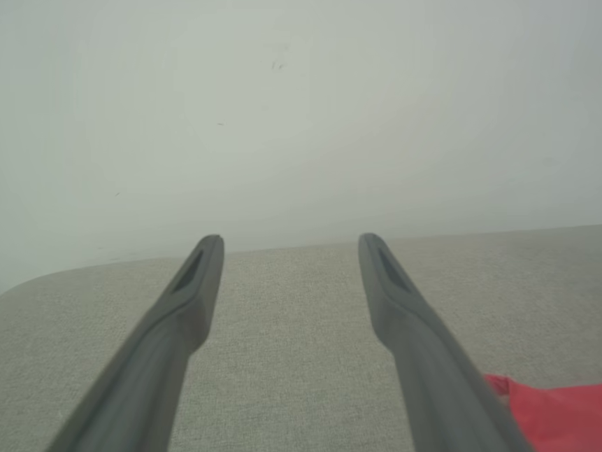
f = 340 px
Pixel 484,266 is how far from the camera in centimetres? Round it.
42 cm.

distance camera pixel 323,87
I need it in centimetres. Round it.
59 cm.

Now find how far pixel 484,266 is from pixel 99,161. I need it in centimetres. Round it.
65 cm.

Find the distance between pixel 254,17 and pixel 323,87. I need it in centimetres. Round it.
16 cm.

Compute the norm of the vector from pixel 219,221 to pixel 39,328. I need it in centimetres. Round it.
37 cm.

Is pixel 99,161 less than 40 cm out from the lens? Yes or no?
No.

Pixel 254,17 or pixel 492,157: which one is farther away from the camera?
Pixel 492,157.

